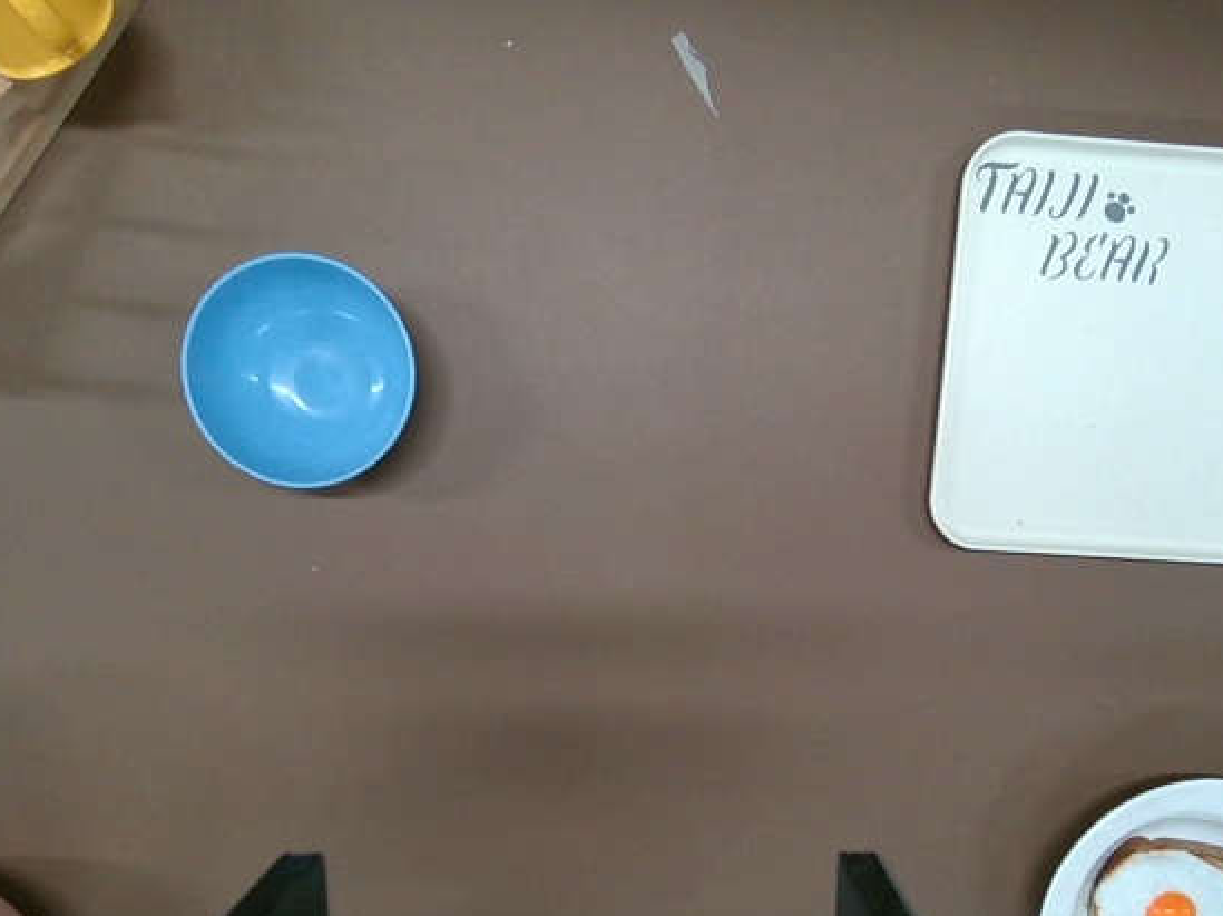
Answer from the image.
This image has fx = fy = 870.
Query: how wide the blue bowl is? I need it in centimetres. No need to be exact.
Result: 13
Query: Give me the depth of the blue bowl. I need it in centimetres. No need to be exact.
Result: 53
